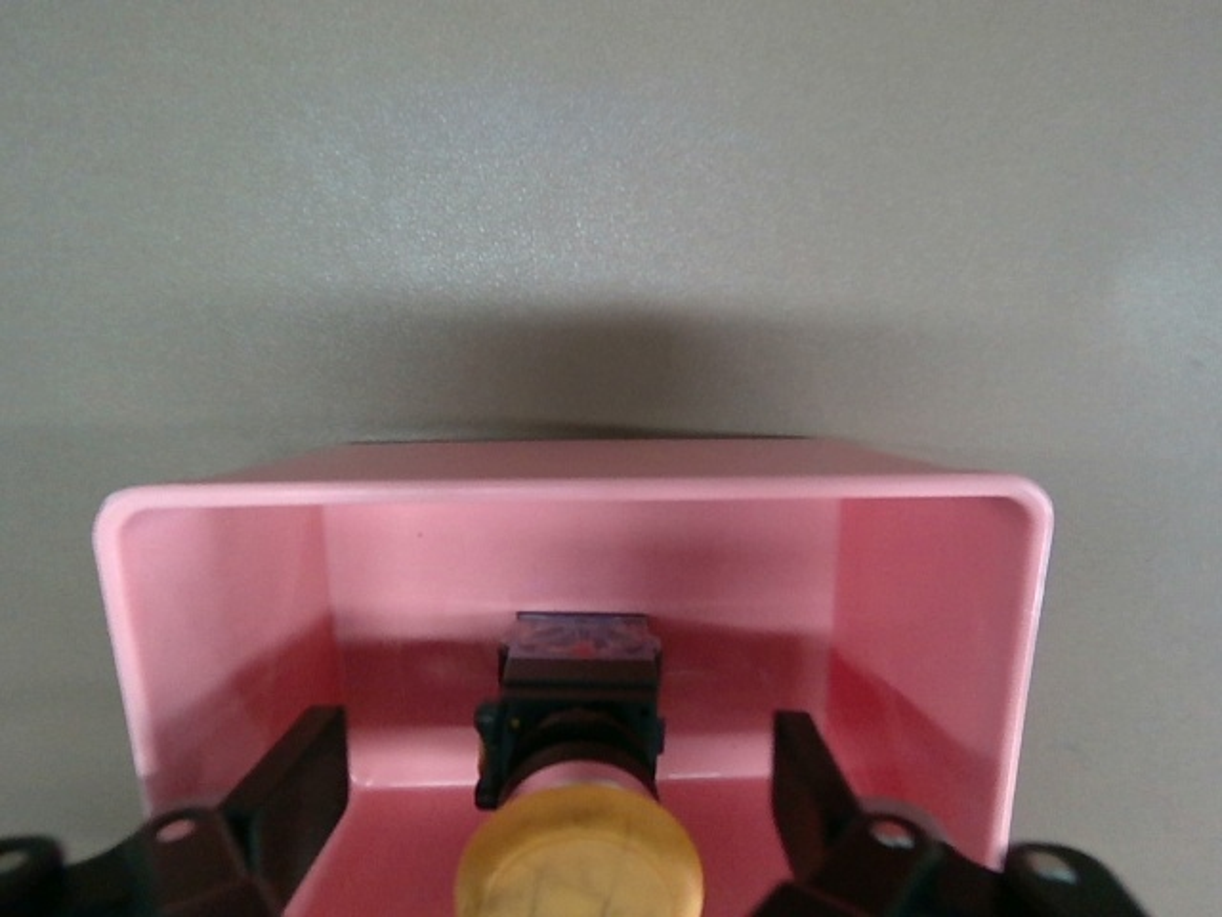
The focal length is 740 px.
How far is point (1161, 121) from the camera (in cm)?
16.8
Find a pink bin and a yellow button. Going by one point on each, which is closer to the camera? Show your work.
Pink bin: at (846, 583), depth ~ 18.0 cm
Yellow button: at (583, 849), depth ~ 10.6 cm
Comparison: 10.6 < 18.0
Closer: yellow button
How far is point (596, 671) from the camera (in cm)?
15.1
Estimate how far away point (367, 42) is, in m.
0.15
